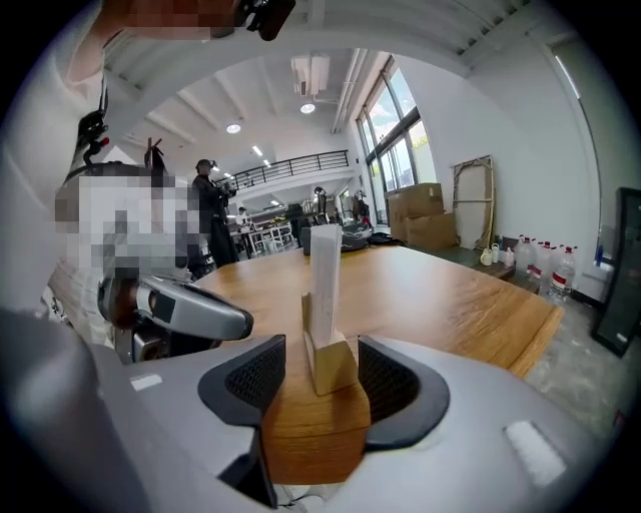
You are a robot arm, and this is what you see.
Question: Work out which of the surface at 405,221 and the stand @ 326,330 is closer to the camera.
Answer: The stand @ 326,330 is nearer.

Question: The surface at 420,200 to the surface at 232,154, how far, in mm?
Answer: roughly 7123 millimeters

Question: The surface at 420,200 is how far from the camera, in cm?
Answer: Somewhere near 185.8 centimeters.

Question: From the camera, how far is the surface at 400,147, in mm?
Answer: About 3220 millimeters from the camera.

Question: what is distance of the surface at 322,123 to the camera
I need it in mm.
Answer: Estimated at 4989 millimeters.

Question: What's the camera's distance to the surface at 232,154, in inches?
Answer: The camera is 203.1 inches from the surface at 232,154.

